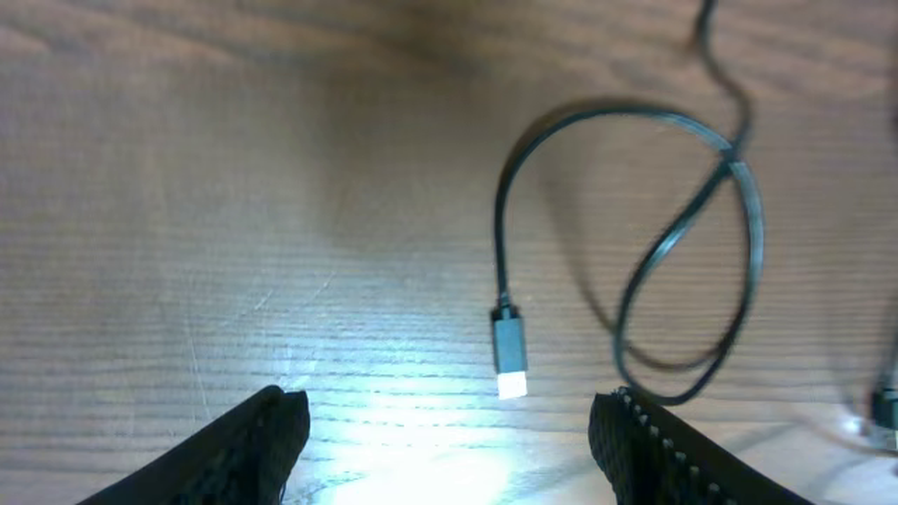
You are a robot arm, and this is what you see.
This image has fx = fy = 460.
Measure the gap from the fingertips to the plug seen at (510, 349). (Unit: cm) 12.9
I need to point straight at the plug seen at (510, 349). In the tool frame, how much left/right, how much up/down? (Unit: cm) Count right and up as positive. 2.8, -6.6
